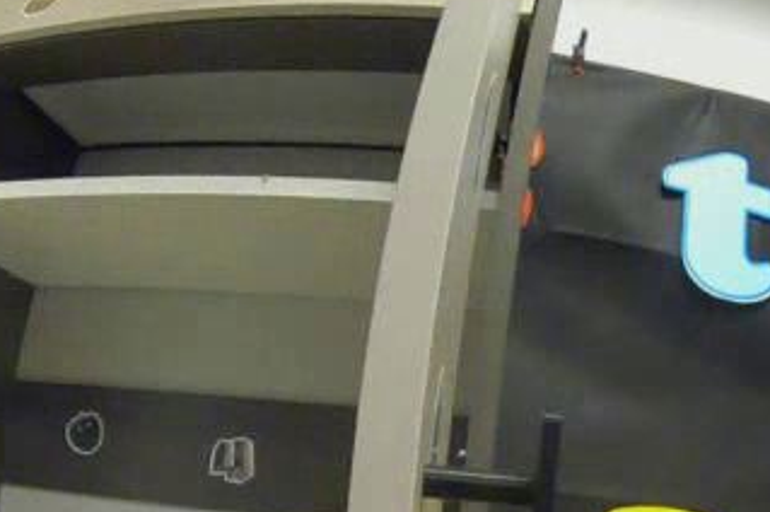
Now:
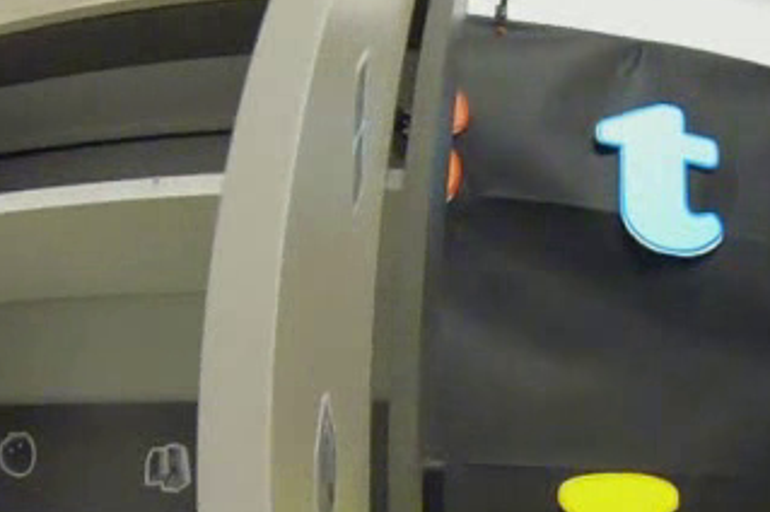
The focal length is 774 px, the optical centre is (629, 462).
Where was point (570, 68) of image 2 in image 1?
[642, 112]
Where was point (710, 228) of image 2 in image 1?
[767, 276]
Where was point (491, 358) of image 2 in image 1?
[548, 386]
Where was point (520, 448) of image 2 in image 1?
[570, 476]
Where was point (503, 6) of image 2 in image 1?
[581, 46]
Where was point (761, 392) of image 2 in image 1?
out of view
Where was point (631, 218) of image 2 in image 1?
[691, 262]
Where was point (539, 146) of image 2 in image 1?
[607, 185]
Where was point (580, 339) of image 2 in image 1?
[636, 374]
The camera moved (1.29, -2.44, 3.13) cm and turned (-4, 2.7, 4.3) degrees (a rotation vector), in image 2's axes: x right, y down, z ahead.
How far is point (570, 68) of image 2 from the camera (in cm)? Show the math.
Same point in image 1: (642, 112)
Lens distortion: too large to triangulate
Depth ≈ 108.9 cm
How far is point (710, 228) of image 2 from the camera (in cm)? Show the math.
Same point in image 1: (767, 276)
Lens distortion: too large to triangulate
Depth ≈ 112.3 cm
